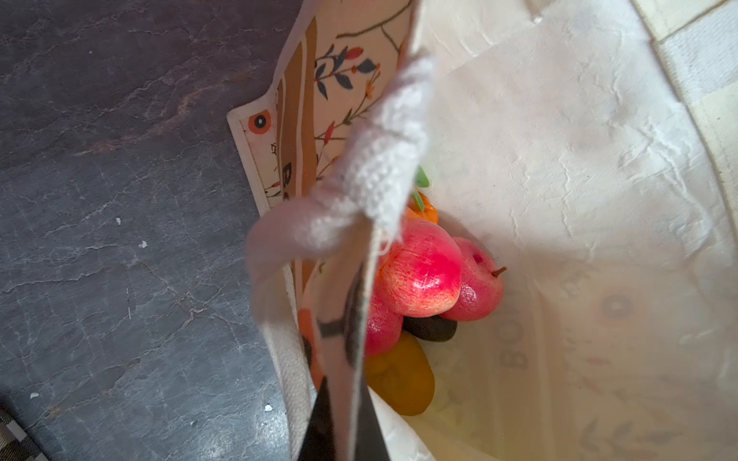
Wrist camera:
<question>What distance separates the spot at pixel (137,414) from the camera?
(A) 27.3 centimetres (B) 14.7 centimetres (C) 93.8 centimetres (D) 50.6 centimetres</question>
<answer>A</answer>
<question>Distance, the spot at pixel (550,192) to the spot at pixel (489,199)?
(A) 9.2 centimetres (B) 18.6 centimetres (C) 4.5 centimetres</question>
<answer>C</answer>
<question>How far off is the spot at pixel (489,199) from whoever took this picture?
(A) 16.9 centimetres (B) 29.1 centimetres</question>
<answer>B</answer>
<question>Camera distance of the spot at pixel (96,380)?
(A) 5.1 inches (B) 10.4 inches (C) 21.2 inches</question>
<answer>B</answer>
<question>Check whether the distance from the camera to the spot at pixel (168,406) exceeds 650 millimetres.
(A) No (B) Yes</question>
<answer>A</answer>
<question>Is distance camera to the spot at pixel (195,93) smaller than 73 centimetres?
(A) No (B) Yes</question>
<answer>B</answer>
